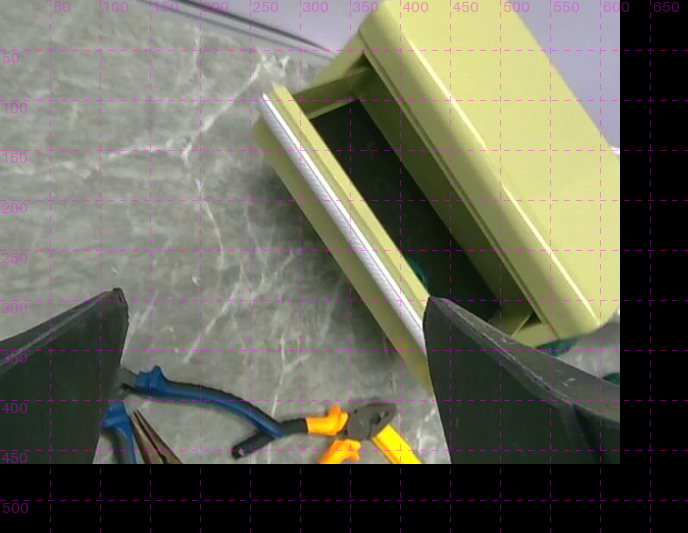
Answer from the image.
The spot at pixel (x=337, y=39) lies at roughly sixty-five centimetres from the camera.
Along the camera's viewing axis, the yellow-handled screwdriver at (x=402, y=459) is forty-three centimetres out.
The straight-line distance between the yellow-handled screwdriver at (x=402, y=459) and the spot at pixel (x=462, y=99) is twenty-nine centimetres.
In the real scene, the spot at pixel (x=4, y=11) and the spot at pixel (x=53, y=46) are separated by five centimetres, point to point.
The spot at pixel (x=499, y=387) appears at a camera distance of ten centimetres.
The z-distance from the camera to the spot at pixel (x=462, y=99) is thirty-nine centimetres.
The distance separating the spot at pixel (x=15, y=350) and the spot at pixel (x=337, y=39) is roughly sixty-one centimetres.
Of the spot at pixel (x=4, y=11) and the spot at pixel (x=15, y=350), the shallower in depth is the spot at pixel (x=15, y=350).
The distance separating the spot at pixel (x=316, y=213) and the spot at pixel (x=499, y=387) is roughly thirty centimetres.
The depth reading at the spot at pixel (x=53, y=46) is forty-four centimetres.
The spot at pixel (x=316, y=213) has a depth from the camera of thirty-nine centimetres.
